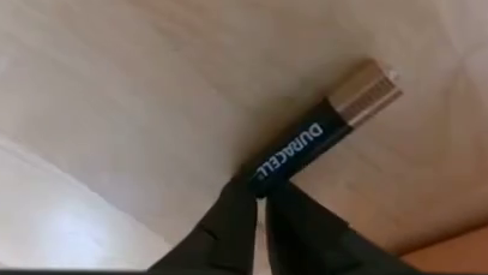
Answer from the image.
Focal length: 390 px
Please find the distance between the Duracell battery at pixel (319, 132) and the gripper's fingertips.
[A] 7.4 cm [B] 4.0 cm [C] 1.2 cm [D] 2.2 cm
B
